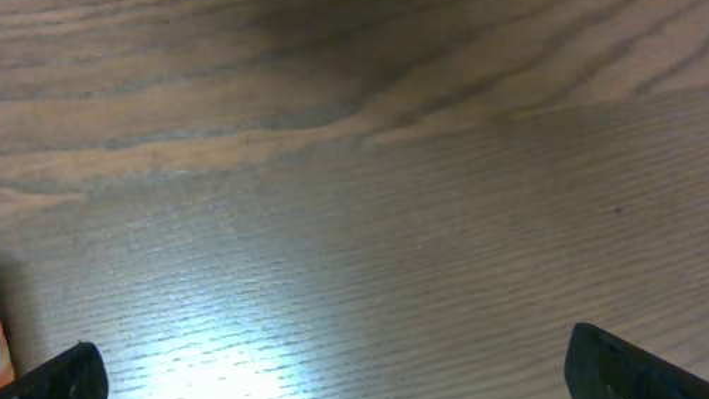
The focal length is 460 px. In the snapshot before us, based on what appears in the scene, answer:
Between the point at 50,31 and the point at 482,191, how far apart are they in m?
0.223

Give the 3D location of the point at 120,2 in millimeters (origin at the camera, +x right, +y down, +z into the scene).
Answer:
(-109, -93, 208)

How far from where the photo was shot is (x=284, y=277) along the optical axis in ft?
0.748

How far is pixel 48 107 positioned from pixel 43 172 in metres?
0.031

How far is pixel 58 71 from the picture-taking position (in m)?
0.205

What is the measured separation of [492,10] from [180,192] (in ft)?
0.586

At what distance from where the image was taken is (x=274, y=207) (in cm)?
22.5

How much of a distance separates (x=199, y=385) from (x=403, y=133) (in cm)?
16.4

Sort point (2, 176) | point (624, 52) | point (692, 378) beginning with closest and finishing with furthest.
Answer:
point (692, 378), point (2, 176), point (624, 52)

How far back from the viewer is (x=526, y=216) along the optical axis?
245 mm

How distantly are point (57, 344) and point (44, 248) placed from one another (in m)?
0.048

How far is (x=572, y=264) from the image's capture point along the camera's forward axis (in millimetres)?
250

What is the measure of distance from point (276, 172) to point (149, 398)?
131 millimetres

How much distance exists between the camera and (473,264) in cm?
24.2

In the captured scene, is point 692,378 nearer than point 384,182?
Yes

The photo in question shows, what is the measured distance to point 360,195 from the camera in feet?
0.757

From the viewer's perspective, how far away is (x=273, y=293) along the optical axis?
22.8cm

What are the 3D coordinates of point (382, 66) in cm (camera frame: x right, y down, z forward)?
(1.3, -6.5, 22.8)

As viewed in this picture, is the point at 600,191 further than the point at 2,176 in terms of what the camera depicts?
Yes

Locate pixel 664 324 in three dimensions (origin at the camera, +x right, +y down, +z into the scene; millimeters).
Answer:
(170, 69, 261)

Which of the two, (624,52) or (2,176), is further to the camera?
(624,52)

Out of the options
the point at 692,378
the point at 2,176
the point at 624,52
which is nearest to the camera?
the point at 692,378

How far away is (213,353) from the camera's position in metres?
0.225
